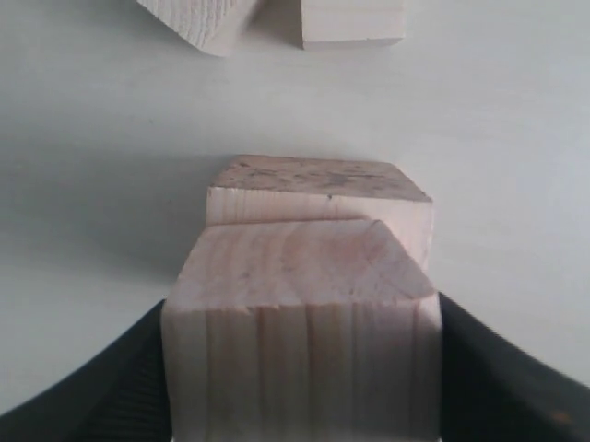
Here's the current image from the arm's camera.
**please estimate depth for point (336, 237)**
0.139 m

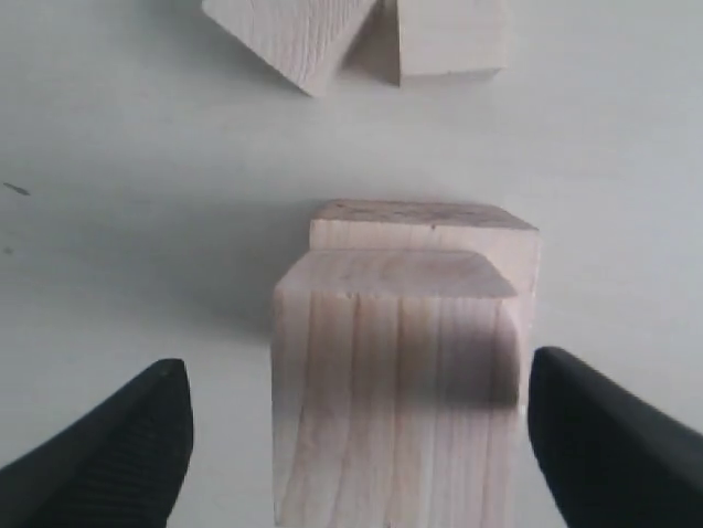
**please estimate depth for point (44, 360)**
0.297 m

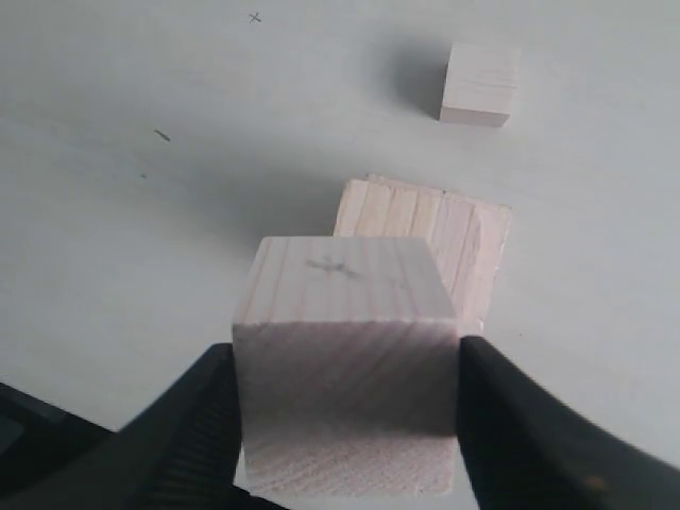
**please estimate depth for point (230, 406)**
0.110 m

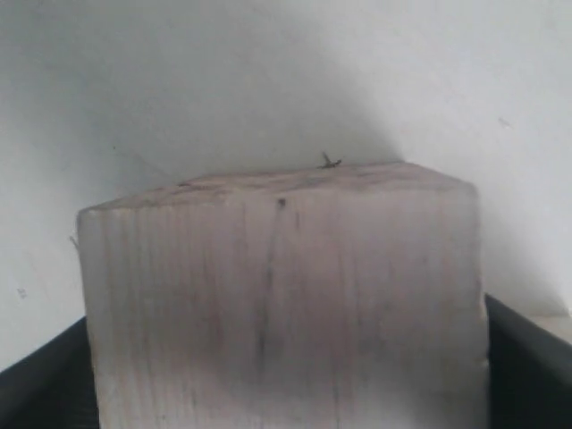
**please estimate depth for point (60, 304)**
0.186 m

